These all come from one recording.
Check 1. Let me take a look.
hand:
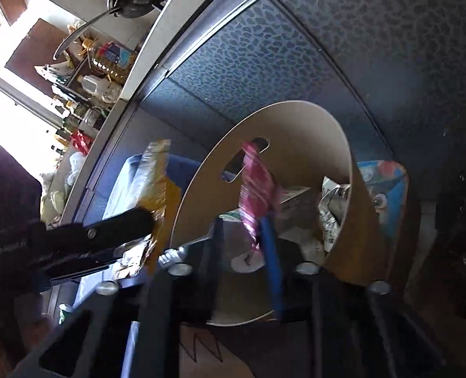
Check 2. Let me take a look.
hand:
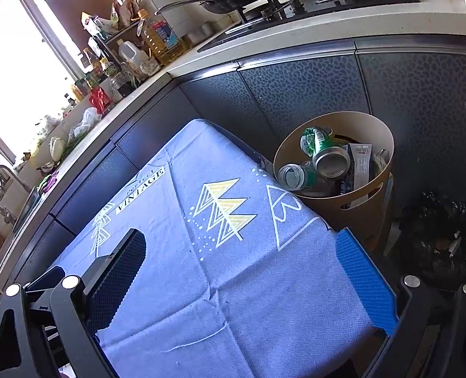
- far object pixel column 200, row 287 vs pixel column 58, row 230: Pixel column 58, row 230.
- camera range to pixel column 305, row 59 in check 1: 0.296 meters.
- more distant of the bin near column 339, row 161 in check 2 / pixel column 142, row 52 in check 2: Pixel column 142, row 52 in check 2.
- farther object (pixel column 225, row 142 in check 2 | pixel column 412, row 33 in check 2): Pixel column 225, row 142 in check 2.
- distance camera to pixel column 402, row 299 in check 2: 0.060 meters.
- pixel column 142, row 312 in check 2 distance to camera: 0.328 meters.
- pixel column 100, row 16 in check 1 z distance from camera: 0.437 meters.
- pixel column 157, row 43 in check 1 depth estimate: 0.384 meters.
